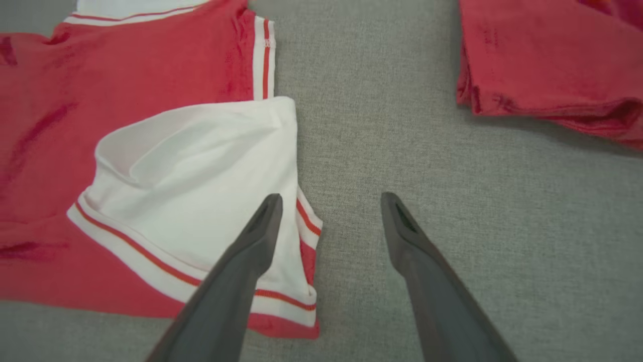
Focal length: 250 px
Quick one: depth of the spot at (370,250)?
Answer:
Depth: 14.4 centimeters.
From this vantage point, how far off is the sleeve seen at (200,166)?
Answer:
Estimated at 14.4 centimeters.
The folded red garment seen at (547,60) — depth?
Answer:
The camera is 14.2 centimeters from the folded red garment seen at (547,60).
What's the depth to the spot at (535,340)?
Answer:
13.0 centimeters or so.
Give an estimate of the distance between the sleeve seen at (200,166) and the folded red garment seen at (547,60).
Answer:
About 21.6 centimeters, straight-line.
Depth order question: does the spot at (293,42) come after the spot at (538,332) going away from the camera? (Y/N)
Answer:
Y.
If I drew a straight line from the spot at (535,340) to the spot at (370,250), how long would it be?
Answer:
Straight line: 10.2 centimeters.
Depth of the spot at (321,101) from the viewer?
Answer:
It's 17.5 centimeters away.
